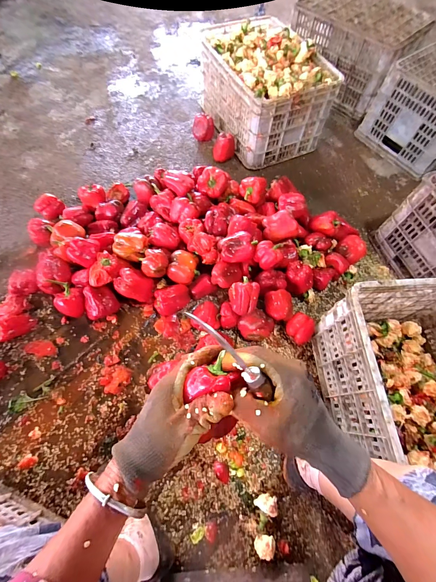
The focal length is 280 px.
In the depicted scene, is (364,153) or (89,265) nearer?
(89,265)

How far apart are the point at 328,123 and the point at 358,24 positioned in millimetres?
331

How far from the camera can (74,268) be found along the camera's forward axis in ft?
2.668

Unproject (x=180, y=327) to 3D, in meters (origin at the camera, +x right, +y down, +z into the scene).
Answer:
(-0.107, 0.106, 0.793)

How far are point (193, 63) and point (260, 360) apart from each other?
1700 mm

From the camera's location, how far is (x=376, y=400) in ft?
1.648

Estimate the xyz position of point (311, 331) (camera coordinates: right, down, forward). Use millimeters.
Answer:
(259, 112, 765)

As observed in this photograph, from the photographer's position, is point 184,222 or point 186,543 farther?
point 184,222

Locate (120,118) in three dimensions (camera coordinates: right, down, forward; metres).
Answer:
(-0.433, -0.764, 1.222)

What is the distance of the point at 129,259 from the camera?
31.84 inches

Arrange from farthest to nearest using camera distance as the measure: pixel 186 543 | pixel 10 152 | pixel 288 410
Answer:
pixel 10 152, pixel 186 543, pixel 288 410

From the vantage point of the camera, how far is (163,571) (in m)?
0.563

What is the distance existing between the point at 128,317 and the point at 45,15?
1.925 metres

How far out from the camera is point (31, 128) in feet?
3.816

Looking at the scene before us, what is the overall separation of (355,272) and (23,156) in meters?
1.330

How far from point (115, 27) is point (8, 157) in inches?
42.24

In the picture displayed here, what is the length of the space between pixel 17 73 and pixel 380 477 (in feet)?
6.456

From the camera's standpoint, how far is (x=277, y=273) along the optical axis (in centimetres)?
81.4

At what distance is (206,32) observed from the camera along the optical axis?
1.060 metres

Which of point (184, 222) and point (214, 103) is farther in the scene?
point (214, 103)

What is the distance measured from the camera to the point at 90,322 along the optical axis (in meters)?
0.797

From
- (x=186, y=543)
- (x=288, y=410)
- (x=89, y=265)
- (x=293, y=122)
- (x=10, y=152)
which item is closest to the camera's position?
(x=288, y=410)

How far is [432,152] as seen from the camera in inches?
40.65
